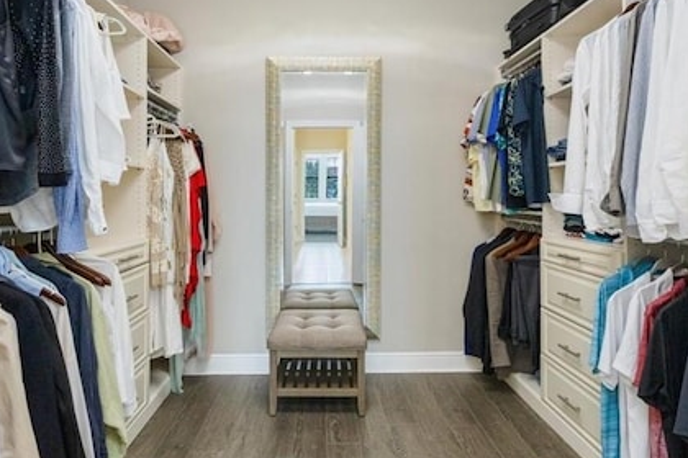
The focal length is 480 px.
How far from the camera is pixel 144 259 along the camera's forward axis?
232 centimetres

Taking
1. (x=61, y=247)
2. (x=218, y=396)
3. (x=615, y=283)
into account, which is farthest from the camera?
(x=218, y=396)

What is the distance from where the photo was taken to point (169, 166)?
8.22 ft

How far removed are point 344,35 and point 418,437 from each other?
2.35m

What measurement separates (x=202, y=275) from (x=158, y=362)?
0.59m

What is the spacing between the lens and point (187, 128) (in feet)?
9.43

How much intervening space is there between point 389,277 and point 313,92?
129 cm

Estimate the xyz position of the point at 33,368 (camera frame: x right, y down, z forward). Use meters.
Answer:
(-0.77, 0.34, 1.20)

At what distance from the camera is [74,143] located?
1.33m

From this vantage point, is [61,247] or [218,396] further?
[218,396]

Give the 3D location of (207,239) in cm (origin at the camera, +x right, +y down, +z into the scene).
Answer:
(-83, 6, 290)

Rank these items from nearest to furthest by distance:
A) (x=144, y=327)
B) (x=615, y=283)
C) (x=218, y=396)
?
(x=615, y=283)
(x=144, y=327)
(x=218, y=396)

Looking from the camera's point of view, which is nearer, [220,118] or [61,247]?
[61,247]

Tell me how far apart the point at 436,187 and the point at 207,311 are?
1.67 metres

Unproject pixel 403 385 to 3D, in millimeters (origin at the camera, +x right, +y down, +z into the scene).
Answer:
(352, 926, 2983)

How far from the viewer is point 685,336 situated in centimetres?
144

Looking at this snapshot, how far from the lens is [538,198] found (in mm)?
2494

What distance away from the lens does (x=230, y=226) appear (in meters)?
3.10

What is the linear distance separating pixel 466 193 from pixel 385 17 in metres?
1.25

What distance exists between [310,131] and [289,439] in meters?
1.79

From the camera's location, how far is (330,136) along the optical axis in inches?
122

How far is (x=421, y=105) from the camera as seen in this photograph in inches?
122
